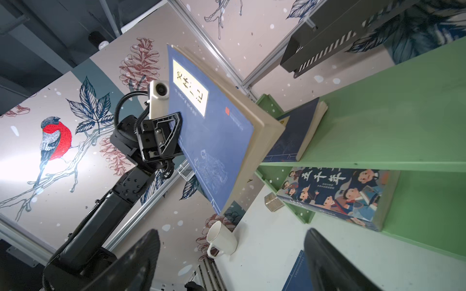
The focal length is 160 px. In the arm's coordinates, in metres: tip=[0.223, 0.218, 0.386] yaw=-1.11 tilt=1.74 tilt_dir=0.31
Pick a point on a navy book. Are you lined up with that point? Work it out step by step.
Navy book: pixel (297, 131)
Where the gripper would land if it went straight down: below the picture
Gap right in the picture ≈ 0.108 m
Gap up in the picture ≈ 0.231 m
Picture right, in the arm's axes = (cos(yaw), sin(yaw)) = (cos(-1.11), sin(-1.11)) = (0.445, -0.896)
Picture up, in the arm's axes = (-sin(yaw), cos(yaw)) = (0.896, 0.445)
Move = gap right × picture right + gap up × picture up = 0.108 × (0.445, -0.896) + 0.231 × (0.896, 0.445) = (0.255, 0.006) m
Target = tip + move = (0.223, 0.218) + (0.255, 0.006) = (0.478, 0.224) m
Length of the move = √(0.255² + 0.006²) = 0.255 m
Lined up (within 0.02 m)? 0.255 ≥ 0.02, so no
